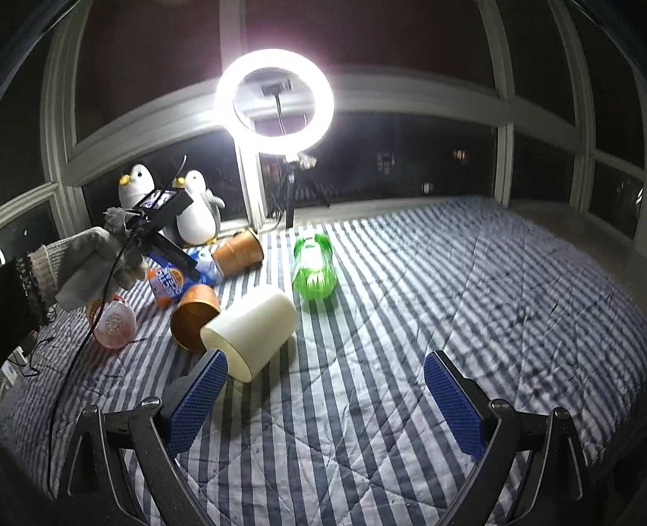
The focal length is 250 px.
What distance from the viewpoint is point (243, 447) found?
0.605ft

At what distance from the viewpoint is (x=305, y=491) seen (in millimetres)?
149

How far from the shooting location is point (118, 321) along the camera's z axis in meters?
0.29

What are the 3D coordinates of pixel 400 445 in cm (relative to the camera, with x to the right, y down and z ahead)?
(6.6, 14.5, 17.7)

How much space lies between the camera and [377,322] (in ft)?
1.04

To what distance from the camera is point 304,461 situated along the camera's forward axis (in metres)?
0.17

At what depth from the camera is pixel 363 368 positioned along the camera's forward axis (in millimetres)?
258

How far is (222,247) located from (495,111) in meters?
0.97

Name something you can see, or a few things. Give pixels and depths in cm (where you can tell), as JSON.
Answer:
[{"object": "red-orange cup", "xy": [113, 320], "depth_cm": 28.0}, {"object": "white cup", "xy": [251, 328], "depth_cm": 24.0}, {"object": "ring light", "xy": [275, 97]}]

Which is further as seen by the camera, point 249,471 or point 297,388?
point 297,388

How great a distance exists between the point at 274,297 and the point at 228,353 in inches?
3.21

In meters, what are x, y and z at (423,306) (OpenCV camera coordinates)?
(0.139, 0.036, 0.333)

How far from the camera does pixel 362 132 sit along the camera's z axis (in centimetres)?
64.4

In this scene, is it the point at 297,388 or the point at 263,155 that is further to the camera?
the point at 263,155

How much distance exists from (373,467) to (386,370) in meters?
0.11

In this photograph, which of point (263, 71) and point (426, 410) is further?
point (263, 71)

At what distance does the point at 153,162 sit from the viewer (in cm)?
57.5

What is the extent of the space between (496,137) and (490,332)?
0.85m
